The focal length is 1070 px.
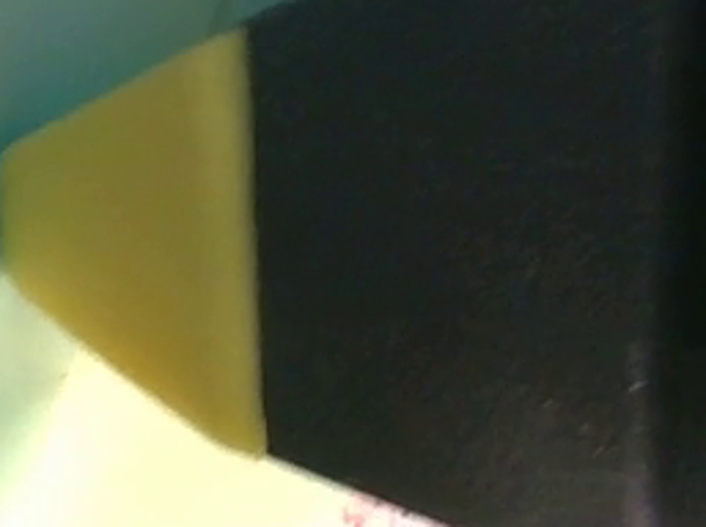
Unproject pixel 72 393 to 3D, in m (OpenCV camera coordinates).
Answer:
(-0.033, 0.015, 0.121)

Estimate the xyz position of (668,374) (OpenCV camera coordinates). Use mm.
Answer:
(24, 8, 83)

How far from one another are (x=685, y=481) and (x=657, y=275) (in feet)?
0.063

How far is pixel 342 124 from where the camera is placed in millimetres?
82

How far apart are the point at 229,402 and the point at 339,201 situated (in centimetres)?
1.9

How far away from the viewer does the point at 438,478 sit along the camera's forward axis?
8.7cm

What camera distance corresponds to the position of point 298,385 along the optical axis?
0.286 feet

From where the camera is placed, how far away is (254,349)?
8.7 cm

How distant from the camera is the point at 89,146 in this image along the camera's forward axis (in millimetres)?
95

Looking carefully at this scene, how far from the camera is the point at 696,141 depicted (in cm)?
7.9

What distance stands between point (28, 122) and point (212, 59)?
0.125 feet

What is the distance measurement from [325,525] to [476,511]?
2.83 inches

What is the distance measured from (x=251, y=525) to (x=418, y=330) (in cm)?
7.0

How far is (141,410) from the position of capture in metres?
0.128

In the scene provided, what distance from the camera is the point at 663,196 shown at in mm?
79

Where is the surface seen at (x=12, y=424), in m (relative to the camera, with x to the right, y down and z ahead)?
(-0.038, 0.018, 0.116)

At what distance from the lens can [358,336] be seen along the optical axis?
0.085 meters
